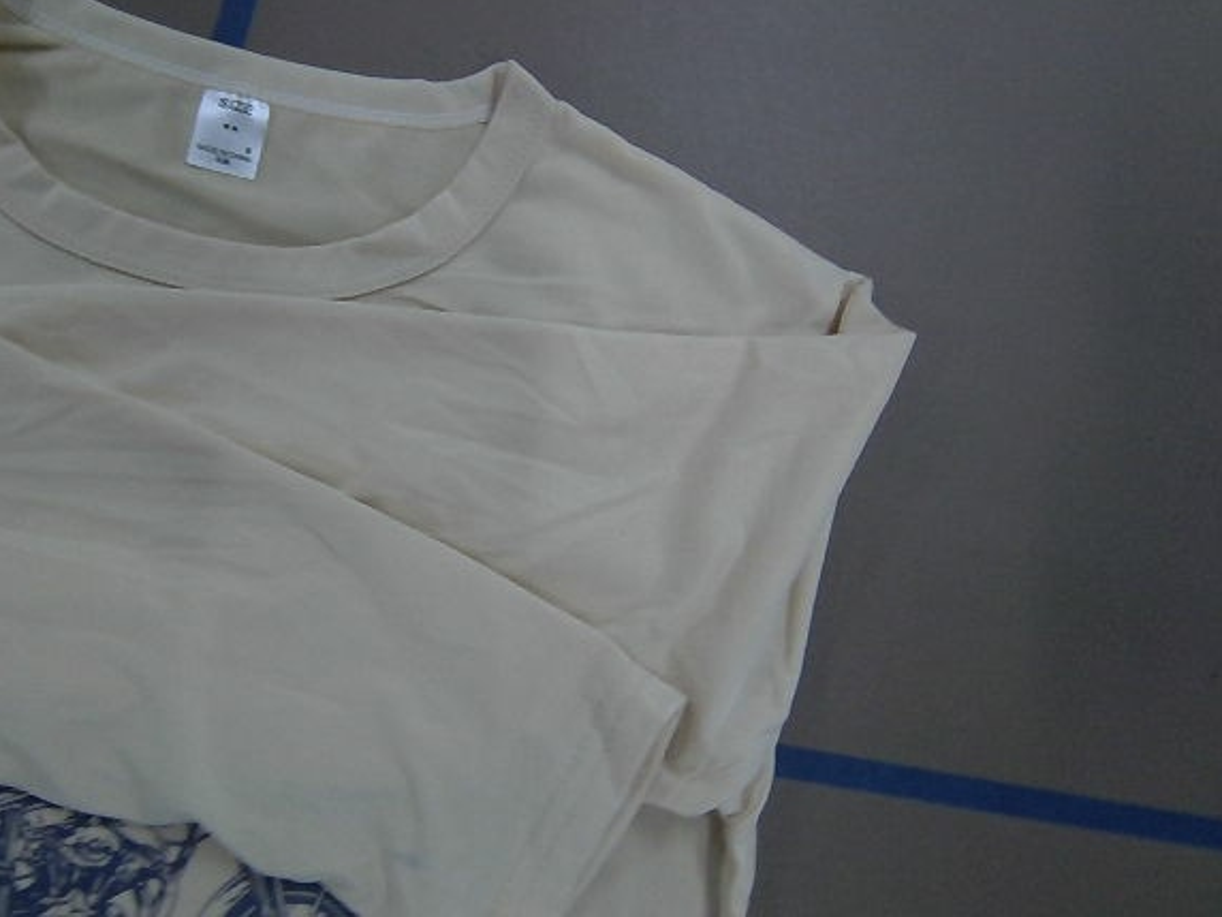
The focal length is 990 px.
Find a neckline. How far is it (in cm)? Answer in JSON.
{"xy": [503, 95], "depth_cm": 33.0}
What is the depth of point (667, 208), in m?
0.333
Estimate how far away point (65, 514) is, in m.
0.281
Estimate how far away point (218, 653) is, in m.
0.282
